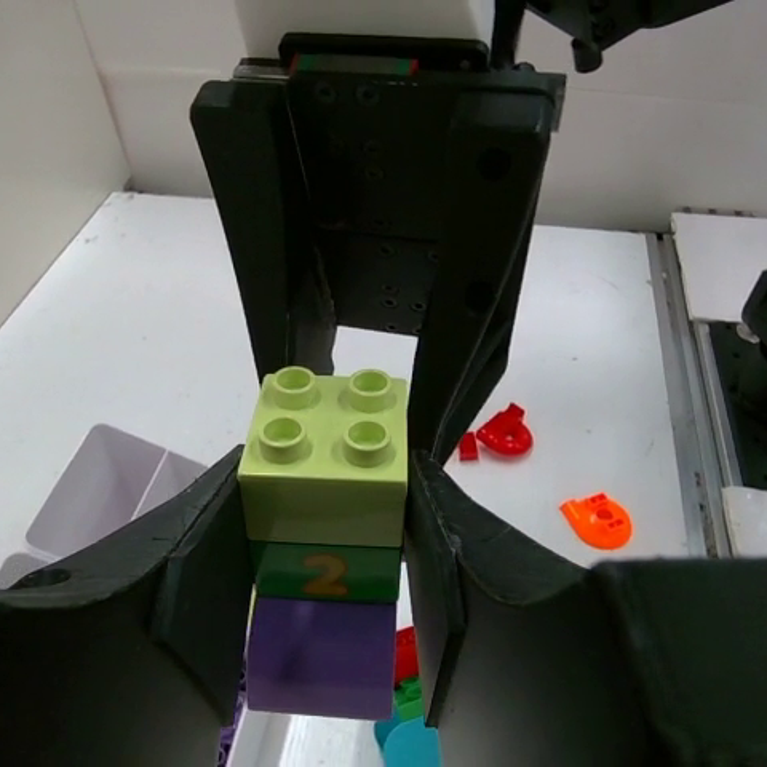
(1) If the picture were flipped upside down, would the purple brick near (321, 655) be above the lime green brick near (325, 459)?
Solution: yes
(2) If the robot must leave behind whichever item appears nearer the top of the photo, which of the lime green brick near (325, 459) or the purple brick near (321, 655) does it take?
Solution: the purple brick
